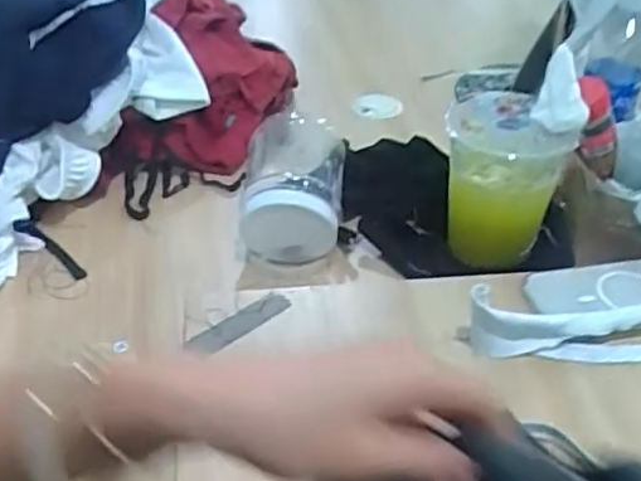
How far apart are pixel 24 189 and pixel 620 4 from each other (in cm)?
61.6

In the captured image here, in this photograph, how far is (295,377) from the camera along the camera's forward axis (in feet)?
0.915

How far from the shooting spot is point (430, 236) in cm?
72.2

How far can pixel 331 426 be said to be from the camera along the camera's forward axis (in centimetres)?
27.8

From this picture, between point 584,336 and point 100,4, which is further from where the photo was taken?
point 100,4

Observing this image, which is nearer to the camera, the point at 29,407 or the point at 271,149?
the point at 29,407

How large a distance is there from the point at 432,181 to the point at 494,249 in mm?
94

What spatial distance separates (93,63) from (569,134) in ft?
1.556

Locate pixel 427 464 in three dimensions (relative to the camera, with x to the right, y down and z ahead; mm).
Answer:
(43, 89, 285)

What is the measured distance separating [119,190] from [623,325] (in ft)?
1.770

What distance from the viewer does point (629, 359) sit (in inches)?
21.88

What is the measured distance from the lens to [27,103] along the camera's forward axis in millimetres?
707

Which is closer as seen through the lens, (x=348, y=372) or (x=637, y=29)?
(x=348, y=372)

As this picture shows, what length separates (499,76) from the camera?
3.324ft

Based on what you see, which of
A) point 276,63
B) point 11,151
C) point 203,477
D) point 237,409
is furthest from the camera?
point 276,63

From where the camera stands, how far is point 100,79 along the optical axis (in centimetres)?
71.7

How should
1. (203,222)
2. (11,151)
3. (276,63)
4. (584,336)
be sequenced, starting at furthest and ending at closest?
(276,63), (203,222), (11,151), (584,336)

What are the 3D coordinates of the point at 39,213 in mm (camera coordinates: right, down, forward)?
(-295, -28, 753)

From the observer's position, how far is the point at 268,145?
0.751 metres

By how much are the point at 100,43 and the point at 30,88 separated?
0.287ft

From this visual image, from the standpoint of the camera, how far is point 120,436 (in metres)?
0.286

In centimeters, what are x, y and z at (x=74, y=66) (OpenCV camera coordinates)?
(-25.2, -17.9, 73.8)

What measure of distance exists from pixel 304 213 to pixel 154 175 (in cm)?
24.9
